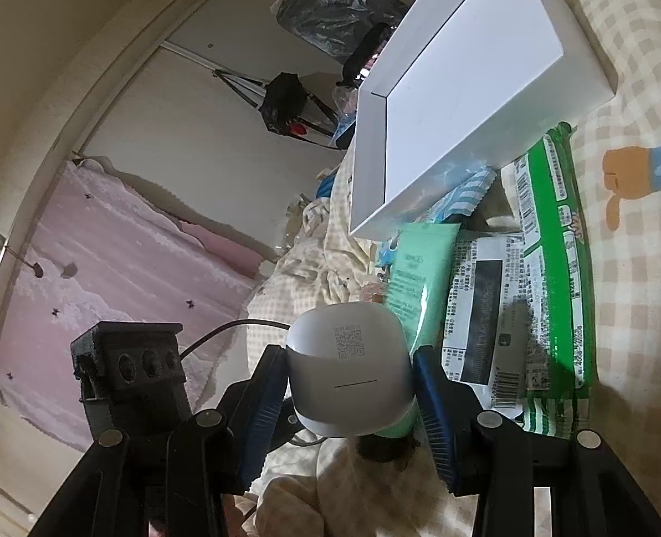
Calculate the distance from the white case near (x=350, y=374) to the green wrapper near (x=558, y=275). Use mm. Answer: around 82mm
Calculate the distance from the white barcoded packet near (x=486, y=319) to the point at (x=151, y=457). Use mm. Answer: around 138mm
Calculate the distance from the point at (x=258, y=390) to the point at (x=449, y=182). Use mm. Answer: around 164mm
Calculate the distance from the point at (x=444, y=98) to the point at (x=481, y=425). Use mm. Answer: around 255mm
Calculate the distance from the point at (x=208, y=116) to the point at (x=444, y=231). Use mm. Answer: around 1681mm
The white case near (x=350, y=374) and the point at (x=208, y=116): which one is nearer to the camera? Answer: the white case near (x=350, y=374)
